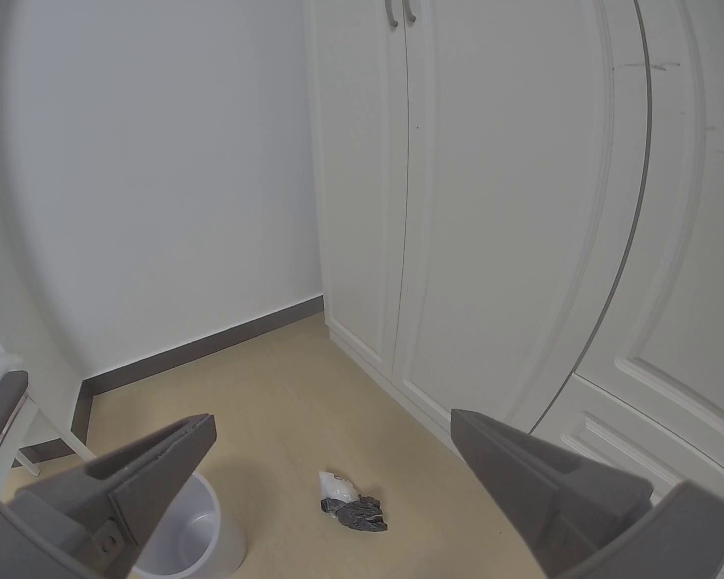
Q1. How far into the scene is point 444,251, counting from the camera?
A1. That's 50.0 centimeters.

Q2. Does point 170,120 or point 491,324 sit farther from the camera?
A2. Point 170,120 is the more distant one.

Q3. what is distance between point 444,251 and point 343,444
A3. The distance is about 59.9 centimeters.

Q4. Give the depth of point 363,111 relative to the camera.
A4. Roughly 52.6 centimeters.

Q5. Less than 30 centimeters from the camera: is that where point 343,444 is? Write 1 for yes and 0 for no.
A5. 0

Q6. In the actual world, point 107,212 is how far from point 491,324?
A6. About 109.2 centimeters apart.

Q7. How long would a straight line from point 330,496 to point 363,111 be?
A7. Roughly 90.2 centimeters in a straight line.

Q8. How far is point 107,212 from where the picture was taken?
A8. Roughly 55.1 centimeters.

